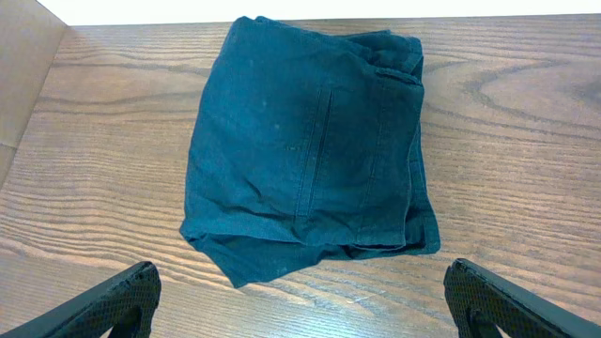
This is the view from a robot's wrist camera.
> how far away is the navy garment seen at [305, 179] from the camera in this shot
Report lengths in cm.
Approx. 31.6 cm
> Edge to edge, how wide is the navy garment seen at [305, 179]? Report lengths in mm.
Approx. 246 mm
